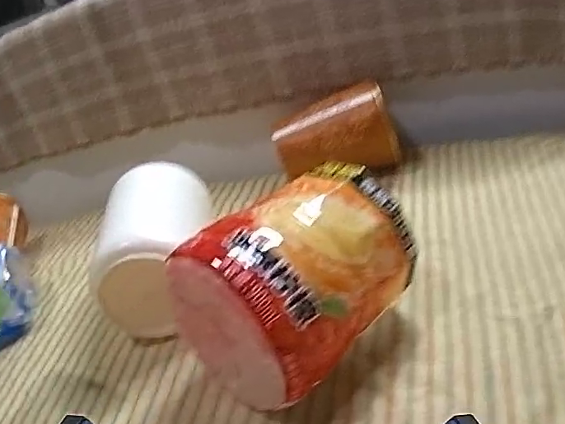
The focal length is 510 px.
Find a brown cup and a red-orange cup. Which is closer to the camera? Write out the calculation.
Brown cup: pixel (337, 132), depth ≈ 34.3 cm
Red-orange cup: pixel (303, 280), depth ≈ 18.7 cm
Depths: 18.7 < 34.3
Closer to the camera: red-orange cup
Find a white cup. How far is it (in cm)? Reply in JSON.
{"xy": [147, 249], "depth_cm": 24.9}
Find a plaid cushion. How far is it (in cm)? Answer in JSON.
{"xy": [279, 10], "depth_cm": 34.0}
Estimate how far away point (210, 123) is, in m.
0.41
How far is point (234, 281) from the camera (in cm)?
17.9
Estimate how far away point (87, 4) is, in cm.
35.2
